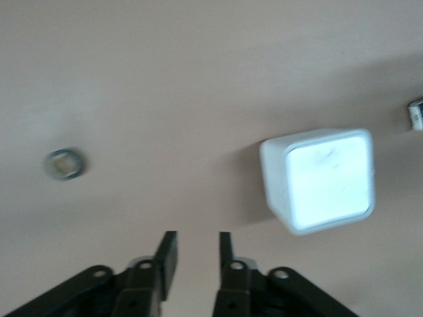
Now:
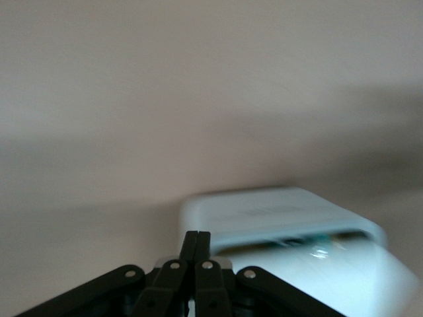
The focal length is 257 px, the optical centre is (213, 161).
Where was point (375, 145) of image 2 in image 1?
[365, 101]
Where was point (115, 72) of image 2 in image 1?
[214, 75]
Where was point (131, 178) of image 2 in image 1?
[226, 135]
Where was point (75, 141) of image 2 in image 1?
[195, 117]
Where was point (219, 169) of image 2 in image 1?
[274, 125]
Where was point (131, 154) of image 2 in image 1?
[225, 121]
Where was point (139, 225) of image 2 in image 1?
[232, 163]
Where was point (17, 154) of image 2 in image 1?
[165, 127]
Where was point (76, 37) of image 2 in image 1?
[193, 58]
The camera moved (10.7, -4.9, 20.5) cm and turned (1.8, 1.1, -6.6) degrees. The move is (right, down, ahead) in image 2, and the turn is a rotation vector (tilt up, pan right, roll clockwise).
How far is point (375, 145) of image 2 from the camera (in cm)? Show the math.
In image 1: (365, 101)
Lens distortion: small
With the camera's turn undone = (365, 101) rotated by (-1.8, -1.1, 6.6) degrees = (363, 127)
Disparity in y = 127 - 145 = -18 px
Pixels from centre = 127 - 161 = -34 px
Depth = (focal length · move down - pixels from centre · move ahead) / disparity = (257 · (-4.9) - (-34) · 20.5) / (-18) = (-1259.3 - (-697)) / (-18) = -562.3 / (-18) = 31.2 cm
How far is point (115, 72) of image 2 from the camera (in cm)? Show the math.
In image 1: (214, 75)
Lens distortion: small
With the camera's turn undone = (214, 75) rotated by (-1.8, -1.1, 6.6) degrees = (218, 84)
Disparity in x = 218 - 115 = 103 px
Pixels from centre = 218 - 213 = 5 px
Depth = (focal length · move right - pixels from centre · move ahead) / disparity = (257 · 10.7 - 5 · 20.5) / 103 = (2749.9 - 102.5) / 103 = 2647.4 / 103 = 25.7 cm
